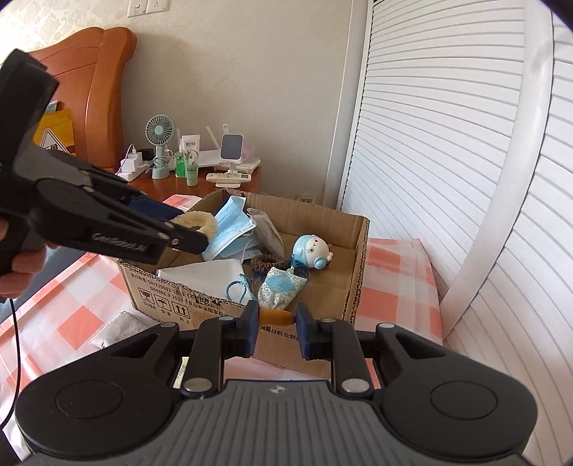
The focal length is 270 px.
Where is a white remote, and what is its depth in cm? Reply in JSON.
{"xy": [227, 177], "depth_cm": 76.9}
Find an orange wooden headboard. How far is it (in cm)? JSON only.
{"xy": [88, 62], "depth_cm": 60.2}
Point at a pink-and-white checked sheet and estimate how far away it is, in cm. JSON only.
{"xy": [58, 322], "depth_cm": 25.8}
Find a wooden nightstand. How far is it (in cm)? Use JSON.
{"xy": [160, 190], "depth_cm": 73.3}
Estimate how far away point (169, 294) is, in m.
0.25
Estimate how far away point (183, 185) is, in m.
0.77
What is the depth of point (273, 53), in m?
0.78
